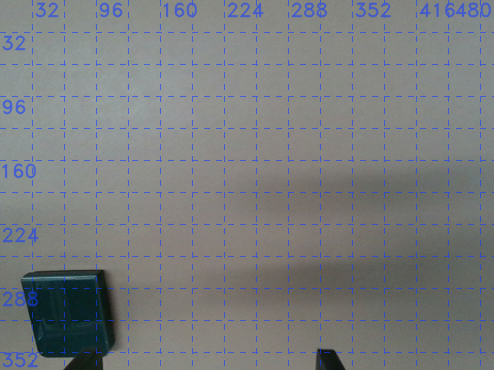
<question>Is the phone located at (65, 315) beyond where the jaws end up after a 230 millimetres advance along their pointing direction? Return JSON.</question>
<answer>{"value": false}</answer>
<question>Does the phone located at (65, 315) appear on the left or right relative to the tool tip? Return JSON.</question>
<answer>{"value": "left"}</answer>
